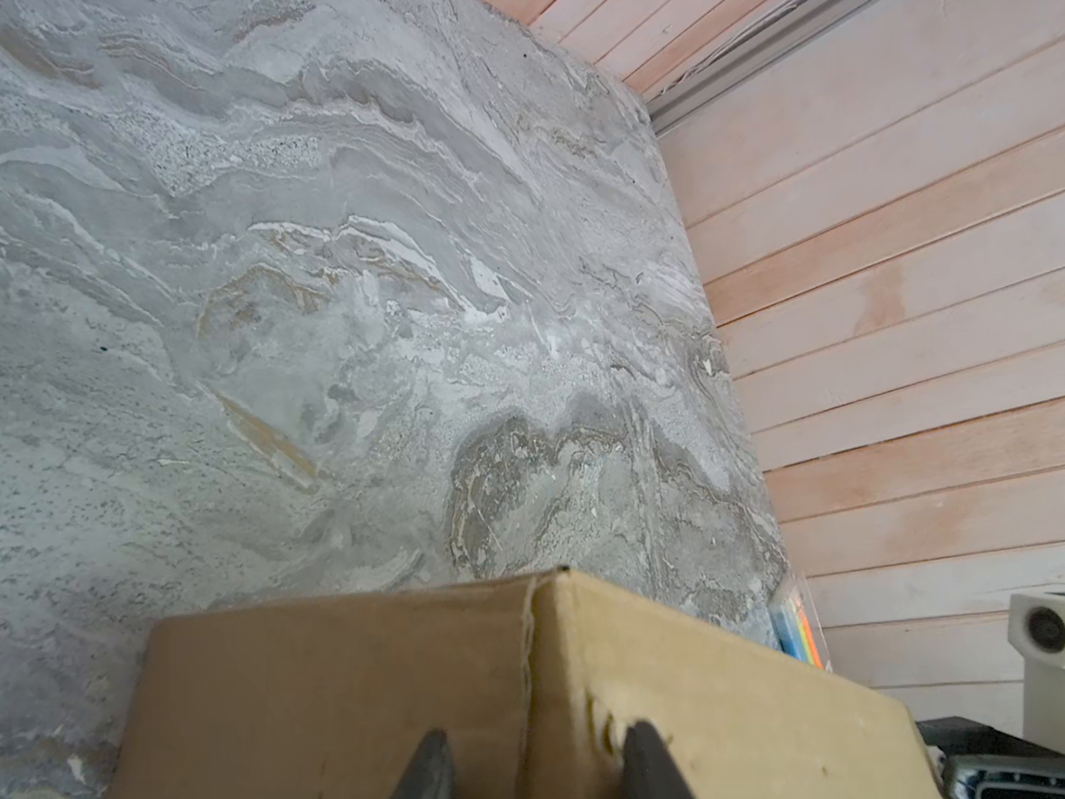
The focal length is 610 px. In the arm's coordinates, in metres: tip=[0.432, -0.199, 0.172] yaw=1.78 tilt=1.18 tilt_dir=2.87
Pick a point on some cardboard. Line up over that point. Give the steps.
Cardboard: at (245, 778)
Where the gripper would land: (531, 766)
Error right in the image ≈ -0.005 m
Error up in the image ≈ -0.002 m
Image right, in the arm's axes = (cos(yaw), sin(yaw)) = (cos(1.78), sin(1.78)) = (-0.208, 0.978)
Image up, in the arm's axes = (-sin(yaw), cos(yaw)) = (-0.978, -0.208)
Move = error right · image right + error up · image up = -0.005 · (-0.208, 0.978) + (-0.002) · (-0.978, -0.208) = (0.003, -0.004) m
Target = tip + move = (0.432, -0.199) + (0.003, -0.004) = (0.435, -0.203) m
Distance to move = √(0.003² + (-0.004)²) = 0.005 m
Lined up to begin with (within 0.02 m)? 0.005 < 0.02, so yes
